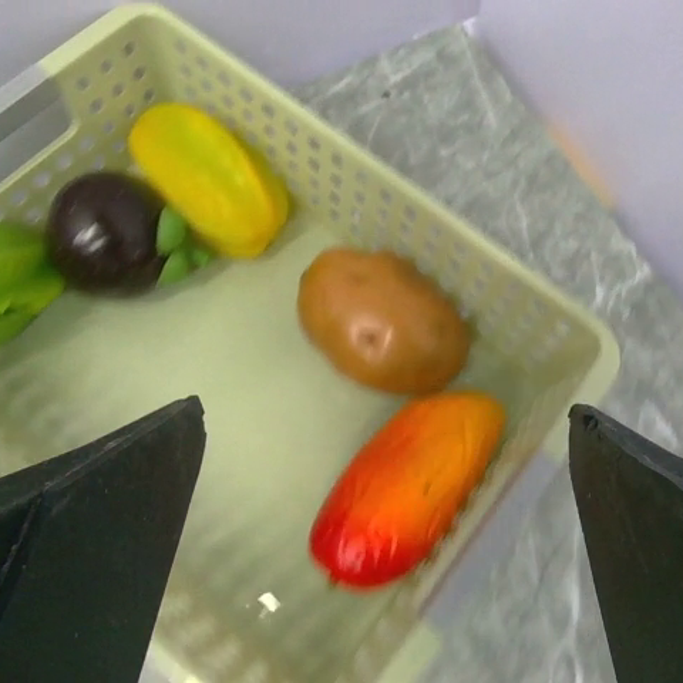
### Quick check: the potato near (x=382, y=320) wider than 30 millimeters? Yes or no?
yes

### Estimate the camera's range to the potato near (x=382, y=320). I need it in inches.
11.3 inches

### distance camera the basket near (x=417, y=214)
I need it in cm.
29.3 centimeters

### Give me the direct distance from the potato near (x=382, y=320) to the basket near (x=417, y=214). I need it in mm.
54 millimeters

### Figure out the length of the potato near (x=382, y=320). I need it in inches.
3.5 inches

